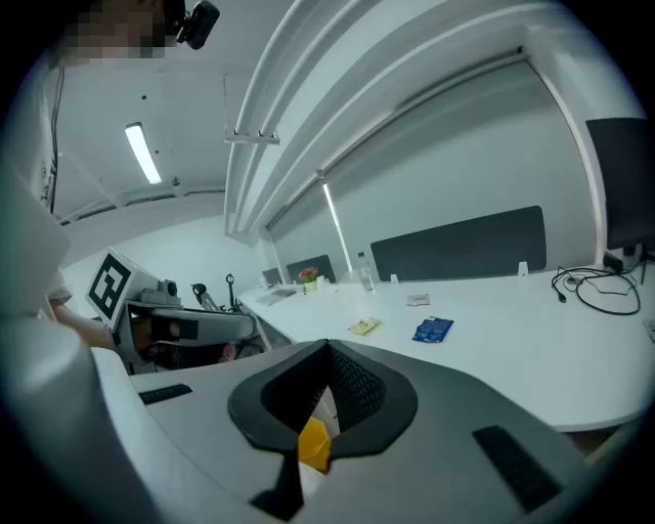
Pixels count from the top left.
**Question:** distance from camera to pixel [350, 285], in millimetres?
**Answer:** 1072 mm

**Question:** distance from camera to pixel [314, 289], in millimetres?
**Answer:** 1212 mm

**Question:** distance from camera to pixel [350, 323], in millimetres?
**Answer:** 567 mm

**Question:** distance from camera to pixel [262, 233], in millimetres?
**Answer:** 2740 mm

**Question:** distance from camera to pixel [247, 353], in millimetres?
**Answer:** 1876 mm

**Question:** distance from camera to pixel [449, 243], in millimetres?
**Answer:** 550 mm

